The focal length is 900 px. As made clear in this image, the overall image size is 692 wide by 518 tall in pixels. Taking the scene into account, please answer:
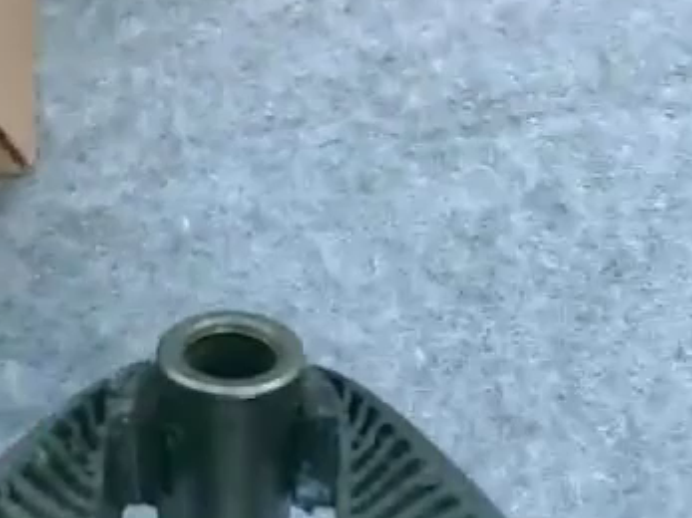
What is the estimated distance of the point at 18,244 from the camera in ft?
0.693

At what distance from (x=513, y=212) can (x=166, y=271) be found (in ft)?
0.268

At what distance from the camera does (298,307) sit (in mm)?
206

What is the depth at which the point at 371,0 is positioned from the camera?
0.229 metres

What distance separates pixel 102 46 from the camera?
8.92 inches

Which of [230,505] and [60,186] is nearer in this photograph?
[230,505]

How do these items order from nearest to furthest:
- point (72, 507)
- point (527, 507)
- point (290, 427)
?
point (72, 507) → point (290, 427) → point (527, 507)

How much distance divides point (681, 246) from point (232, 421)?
0.134 m

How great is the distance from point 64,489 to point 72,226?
123mm

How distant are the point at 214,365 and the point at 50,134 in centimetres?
11.8

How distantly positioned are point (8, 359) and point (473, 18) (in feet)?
0.456

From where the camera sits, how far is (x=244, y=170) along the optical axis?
0.708ft

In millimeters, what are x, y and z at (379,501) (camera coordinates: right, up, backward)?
(4, -26, -101)

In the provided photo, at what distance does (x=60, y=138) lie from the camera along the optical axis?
8.63 inches

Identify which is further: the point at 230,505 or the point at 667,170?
the point at 667,170

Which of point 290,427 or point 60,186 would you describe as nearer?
point 290,427

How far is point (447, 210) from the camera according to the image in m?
0.212

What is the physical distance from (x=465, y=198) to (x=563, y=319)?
0.116 ft

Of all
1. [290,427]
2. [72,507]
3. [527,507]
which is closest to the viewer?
[72,507]

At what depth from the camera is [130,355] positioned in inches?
7.97

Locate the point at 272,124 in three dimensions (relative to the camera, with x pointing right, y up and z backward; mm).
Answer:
(-18, 33, -220)

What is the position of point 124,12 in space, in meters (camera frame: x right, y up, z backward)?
(-0.057, 0.064, -0.229)

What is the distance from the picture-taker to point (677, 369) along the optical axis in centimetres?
20.1
